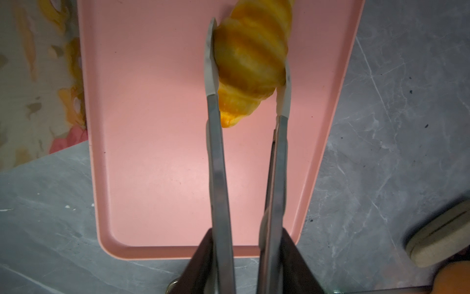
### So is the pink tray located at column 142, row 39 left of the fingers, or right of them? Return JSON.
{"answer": "left"}

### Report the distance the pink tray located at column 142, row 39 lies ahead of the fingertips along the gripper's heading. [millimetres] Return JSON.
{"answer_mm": 124}

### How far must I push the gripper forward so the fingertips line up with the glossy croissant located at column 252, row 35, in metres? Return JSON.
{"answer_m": 0.076}

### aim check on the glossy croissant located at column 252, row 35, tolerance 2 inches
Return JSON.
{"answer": false}

